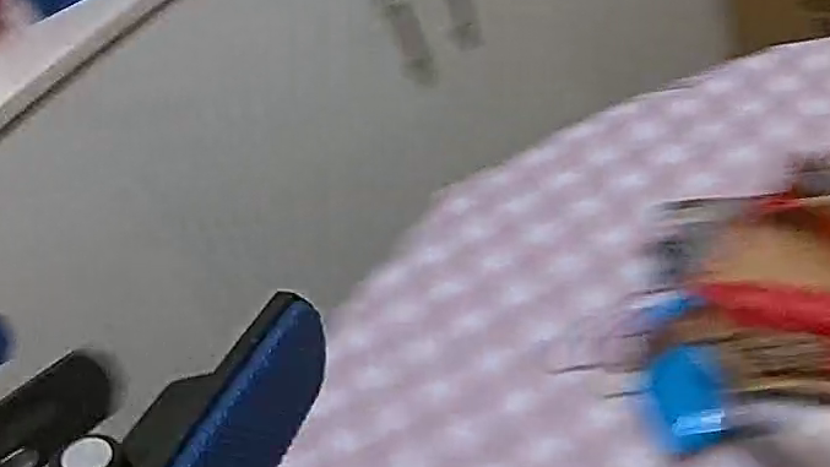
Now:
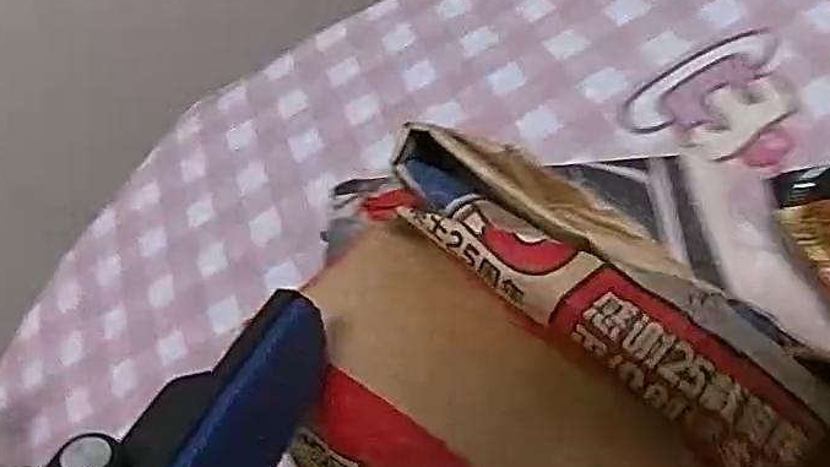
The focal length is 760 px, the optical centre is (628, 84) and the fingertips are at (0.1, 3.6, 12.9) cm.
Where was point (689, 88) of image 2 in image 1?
out of view
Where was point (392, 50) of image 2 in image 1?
[602, 162]
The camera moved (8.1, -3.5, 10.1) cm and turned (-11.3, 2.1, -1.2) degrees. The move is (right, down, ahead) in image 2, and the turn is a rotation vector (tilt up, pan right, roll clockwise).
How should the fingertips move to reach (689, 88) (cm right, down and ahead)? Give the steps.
Same point in image 1: out of view, so can't triangulate
Depth ~ 23.5 cm
Right of the camera = (x - centre x) * depth / focal length = (689 - 628) * 23.5 / 760 = 1.9 cm
Down from the camera = (y - centre y) * depth / focal length = (88 - 84) * 23.5 / 760 = 0.1 cm
From the fingertips = (right, down, depth) - fingertips = (1.9, 0.1, 23.5) - (0.1, 3.6, 12.9) = (1.8, -3.5, 10.6) cm
Would the fingertips close on that exact spot? no
